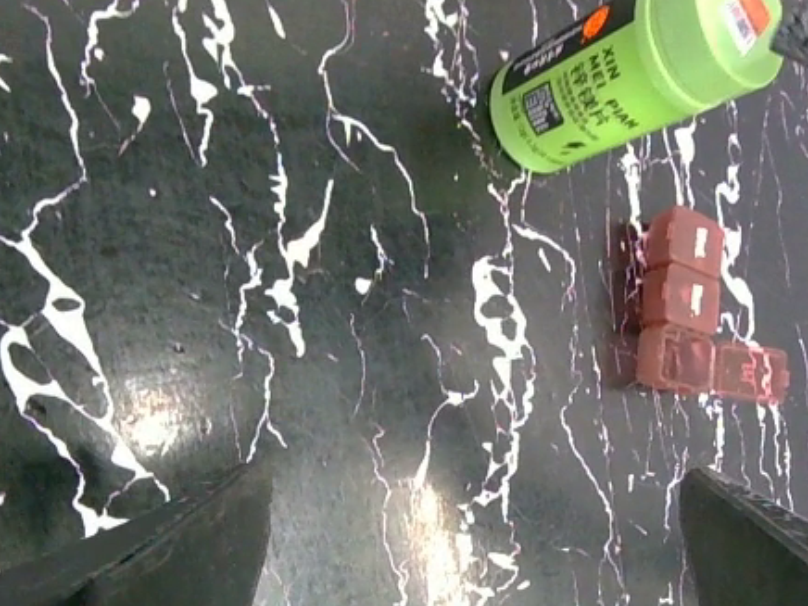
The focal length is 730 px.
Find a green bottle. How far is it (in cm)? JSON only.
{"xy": [675, 47], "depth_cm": 22.9}
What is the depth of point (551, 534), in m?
0.315
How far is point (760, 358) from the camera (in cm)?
36.1
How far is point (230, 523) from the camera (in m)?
0.125
